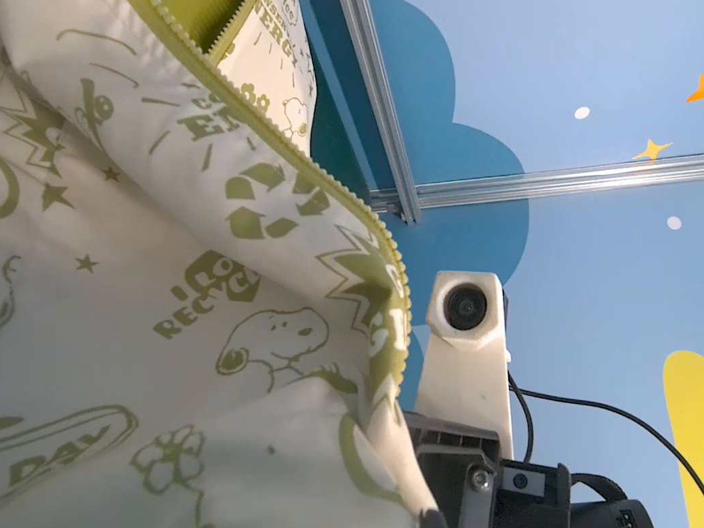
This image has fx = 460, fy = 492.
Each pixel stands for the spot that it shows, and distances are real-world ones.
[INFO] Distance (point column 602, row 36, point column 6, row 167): 0.681m
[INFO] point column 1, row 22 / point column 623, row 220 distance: 0.890m
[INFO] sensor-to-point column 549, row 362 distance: 0.746m
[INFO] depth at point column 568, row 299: 0.775m
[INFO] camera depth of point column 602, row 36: 0.594m
